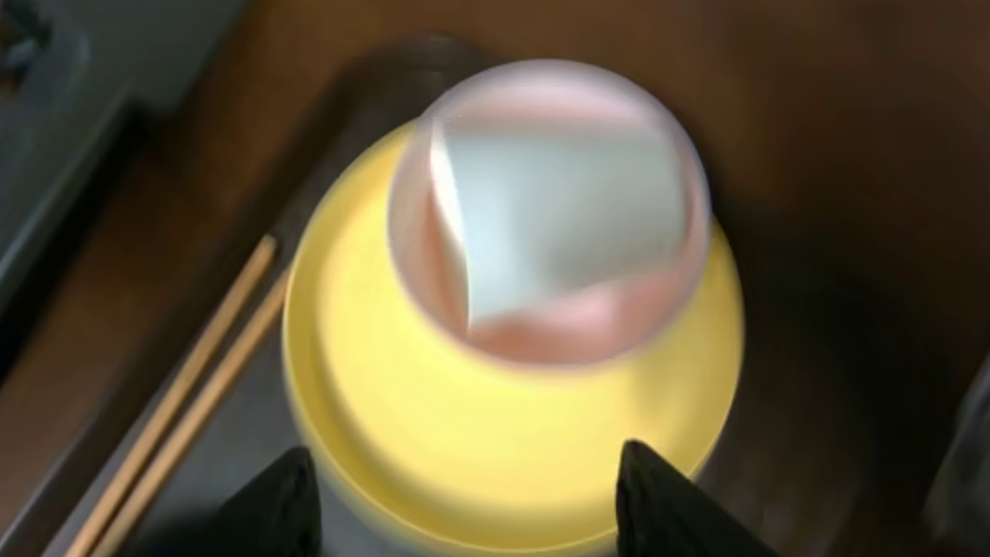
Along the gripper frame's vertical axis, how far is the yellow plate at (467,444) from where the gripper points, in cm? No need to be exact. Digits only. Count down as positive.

10

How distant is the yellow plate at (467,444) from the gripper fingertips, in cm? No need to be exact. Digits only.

17

